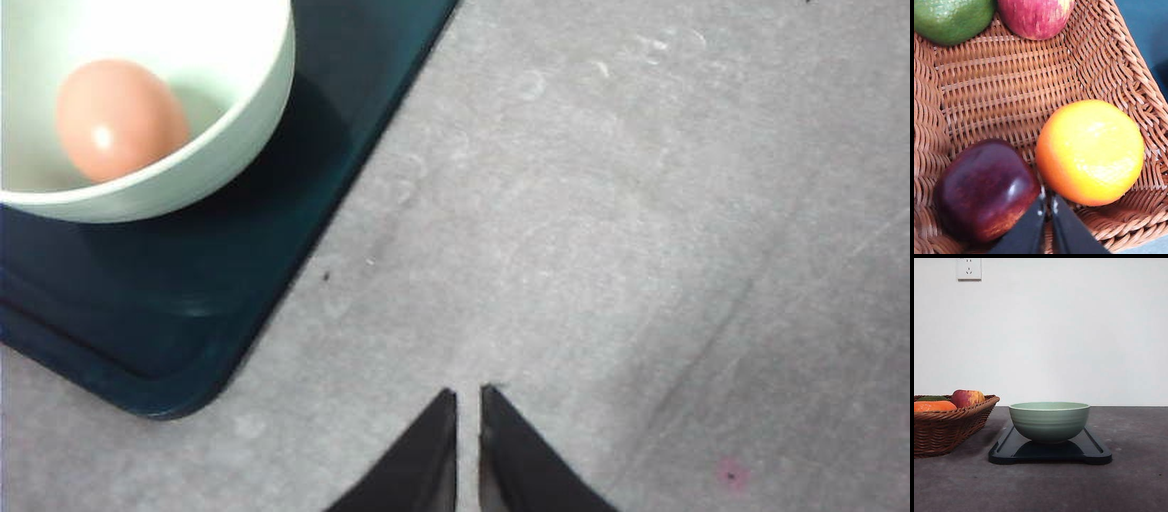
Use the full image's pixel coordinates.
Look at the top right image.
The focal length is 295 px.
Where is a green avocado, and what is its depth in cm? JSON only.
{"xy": [952, 7], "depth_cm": 24.2}
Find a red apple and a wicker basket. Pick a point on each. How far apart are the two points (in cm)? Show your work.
Red apple: at (1034, 4), depth ≈ 24.7 cm
Wicker basket: at (998, 75), depth ≈ 27.7 cm
Difference across the image ≈ 6.4 cm
Depth difference = 27.7 - 24.7 = 3.0 cm
Distance = sqrt(difference across the image^2 + depth difference^2) = sqrt(6.4^2 + 3.0^2) = 7.1 cm
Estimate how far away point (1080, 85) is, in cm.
28.8
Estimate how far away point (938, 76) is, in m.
0.269
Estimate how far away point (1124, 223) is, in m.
0.187
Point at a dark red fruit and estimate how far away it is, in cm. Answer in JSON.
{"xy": [985, 189], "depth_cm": 17.4}
